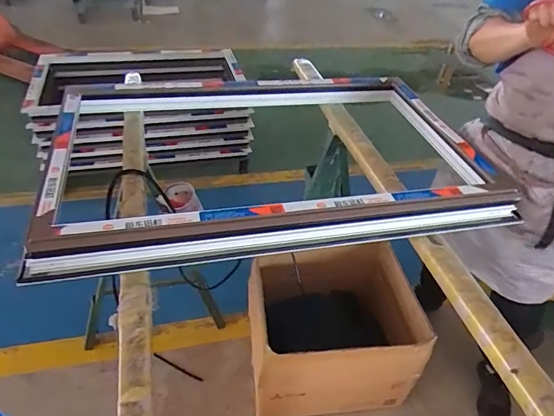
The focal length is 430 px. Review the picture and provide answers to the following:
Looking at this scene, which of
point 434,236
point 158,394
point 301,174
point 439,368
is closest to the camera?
point 434,236

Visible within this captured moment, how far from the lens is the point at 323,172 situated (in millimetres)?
1425

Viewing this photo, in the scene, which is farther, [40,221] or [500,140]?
[500,140]

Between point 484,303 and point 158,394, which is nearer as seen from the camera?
point 484,303

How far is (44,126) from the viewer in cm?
199.8

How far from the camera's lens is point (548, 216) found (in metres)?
0.932

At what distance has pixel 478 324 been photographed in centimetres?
74.3

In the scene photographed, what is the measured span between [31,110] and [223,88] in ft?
4.349

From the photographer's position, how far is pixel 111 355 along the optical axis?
5.251ft

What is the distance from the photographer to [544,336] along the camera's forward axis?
65.97 inches

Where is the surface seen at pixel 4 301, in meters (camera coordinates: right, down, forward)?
(-1.211, 0.415, 1.888)

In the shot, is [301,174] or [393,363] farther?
[301,174]

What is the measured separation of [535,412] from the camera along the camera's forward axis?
62.7cm

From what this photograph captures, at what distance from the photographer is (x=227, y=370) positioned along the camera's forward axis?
1535 millimetres

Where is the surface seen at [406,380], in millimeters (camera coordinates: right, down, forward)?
(410, 548, 1350)

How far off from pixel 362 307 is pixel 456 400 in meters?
0.451

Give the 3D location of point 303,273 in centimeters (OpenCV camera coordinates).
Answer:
(9.8, 24.7, 160.2)

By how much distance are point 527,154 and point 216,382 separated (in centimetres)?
120.9

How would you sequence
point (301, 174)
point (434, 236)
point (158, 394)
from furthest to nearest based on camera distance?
1. point (301, 174)
2. point (158, 394)
3. point (434, 236)

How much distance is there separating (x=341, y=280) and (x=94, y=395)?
98.2 cm

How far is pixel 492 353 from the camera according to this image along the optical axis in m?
0.700

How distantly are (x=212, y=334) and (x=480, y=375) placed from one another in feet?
3.279

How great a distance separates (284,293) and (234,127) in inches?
36.73
